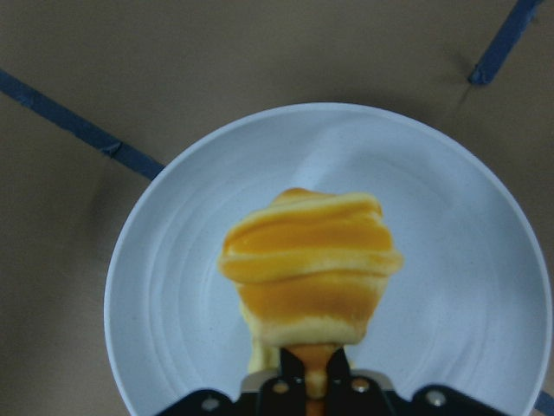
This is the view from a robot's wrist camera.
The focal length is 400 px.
1. What's the distance to the point at (501, 365) from the camera position?
Close to 19.0 cm.
2. Could you work out the distance between the point at (371, 343) and the point at (501, 365)?
Around 6.0 cm, point to point.
3. Estimate the camera's range to the point at (306, 272).
Estimated at 12.3 cm.
4. Say how far the point at (178, 178) is from the point at (492, 280).
My estimate is 15.4 cm.
5. I want to know how far the point at (392, 185) is from the camera.
Estimated at 19.2 cm.
